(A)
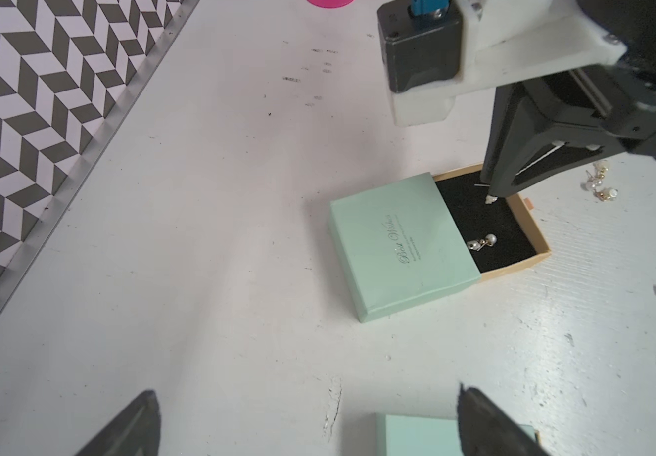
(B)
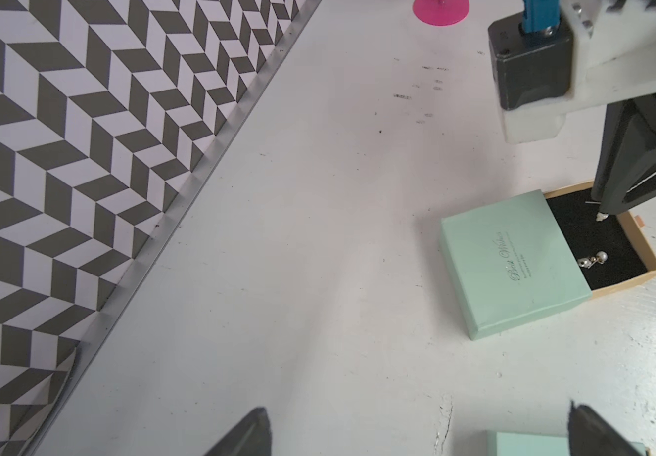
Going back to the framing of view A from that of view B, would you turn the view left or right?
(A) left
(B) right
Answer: B
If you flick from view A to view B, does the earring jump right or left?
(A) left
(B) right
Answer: B
